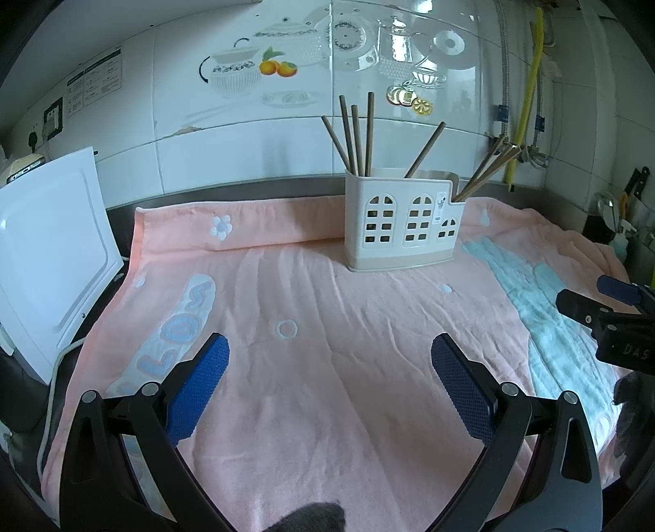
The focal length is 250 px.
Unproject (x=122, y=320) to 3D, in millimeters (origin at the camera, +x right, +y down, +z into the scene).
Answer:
(-297, 80, 264)

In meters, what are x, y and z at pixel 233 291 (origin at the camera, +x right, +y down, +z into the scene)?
(-0.134, 0.038, 0.332)

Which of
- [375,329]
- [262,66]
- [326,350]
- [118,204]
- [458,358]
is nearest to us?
[458,358]

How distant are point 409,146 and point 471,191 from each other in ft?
0.553

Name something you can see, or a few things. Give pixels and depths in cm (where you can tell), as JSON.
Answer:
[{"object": "pink towel", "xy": [328, 348], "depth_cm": 25.4}, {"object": "cream utensil holder", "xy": [403, 229], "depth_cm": 35.1}, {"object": "white board", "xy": [45, 254]}]

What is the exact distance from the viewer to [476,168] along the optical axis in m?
0.484

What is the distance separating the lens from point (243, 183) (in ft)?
1.347

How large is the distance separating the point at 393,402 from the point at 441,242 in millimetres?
273

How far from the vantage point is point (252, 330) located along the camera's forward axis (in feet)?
0.896

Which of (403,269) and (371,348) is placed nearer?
(371,348)

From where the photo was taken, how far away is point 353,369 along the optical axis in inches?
9.06

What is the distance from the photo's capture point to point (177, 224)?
15.17 inches

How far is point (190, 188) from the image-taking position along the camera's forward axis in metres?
0.406

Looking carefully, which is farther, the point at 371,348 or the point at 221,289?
the point at 221,289

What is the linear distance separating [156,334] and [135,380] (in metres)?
0.073

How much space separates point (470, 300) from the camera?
1.025 ft

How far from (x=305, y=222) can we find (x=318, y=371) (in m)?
0.270

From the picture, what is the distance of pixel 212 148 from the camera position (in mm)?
378
